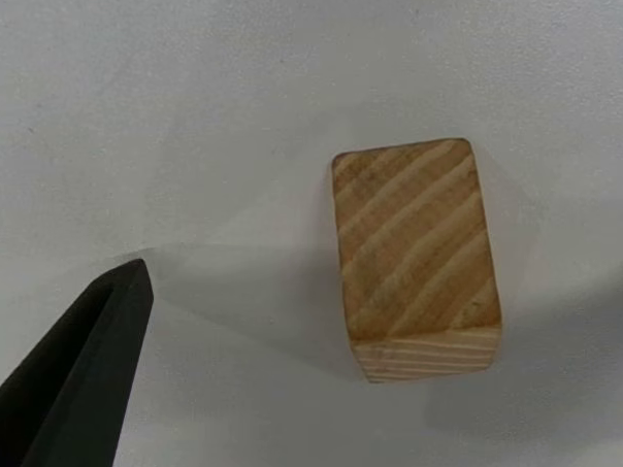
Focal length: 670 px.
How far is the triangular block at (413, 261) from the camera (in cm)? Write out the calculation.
Real span ≈ 2.5 cm
Endpoints: (339, 272), (491, 250)
Apparent span = √((491 - 339)² + (272 - 250)²) = 154 px
Depth = focal length · real span / apparent span = 670 · 2.5 / 154 = 10.9 cm
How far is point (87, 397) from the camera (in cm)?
8.9
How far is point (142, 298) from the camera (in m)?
0.123
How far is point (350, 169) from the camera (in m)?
0.115
